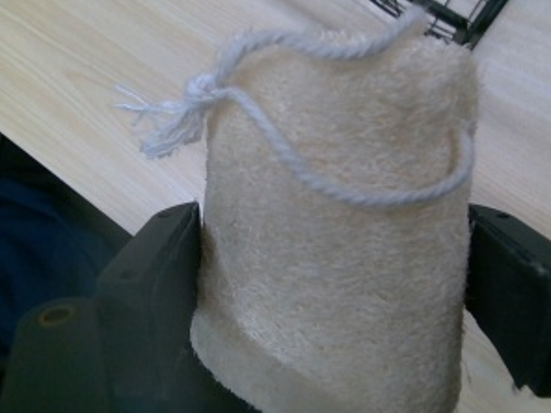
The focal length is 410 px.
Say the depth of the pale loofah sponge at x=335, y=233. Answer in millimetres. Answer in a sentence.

In camera coordinates, the pale loofah sponge at x=335, y=233 has a depth of 71 millimetres.

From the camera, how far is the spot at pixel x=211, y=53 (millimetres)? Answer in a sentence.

The estimated depth of the spot at pixel x=211, y=53 from the camera is 239 millimetres.

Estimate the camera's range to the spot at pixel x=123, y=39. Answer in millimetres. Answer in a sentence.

The camera is separated from the spot at pixel x=123, y=39 by 261 millimetres.

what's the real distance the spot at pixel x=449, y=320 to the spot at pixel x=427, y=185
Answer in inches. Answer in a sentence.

The real-world distance between the spot at pixel x=449, y=320 and the spot at pixel x=427, y=185 is approximately 1.1 inches.

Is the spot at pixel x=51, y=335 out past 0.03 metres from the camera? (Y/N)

Y

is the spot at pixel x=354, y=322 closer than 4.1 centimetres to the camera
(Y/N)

N

